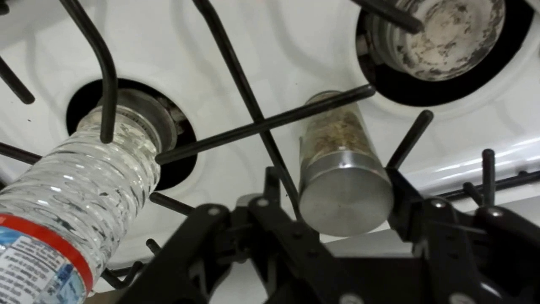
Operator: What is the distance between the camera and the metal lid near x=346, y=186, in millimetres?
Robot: 139mm
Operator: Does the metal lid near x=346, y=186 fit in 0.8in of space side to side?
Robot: Nope
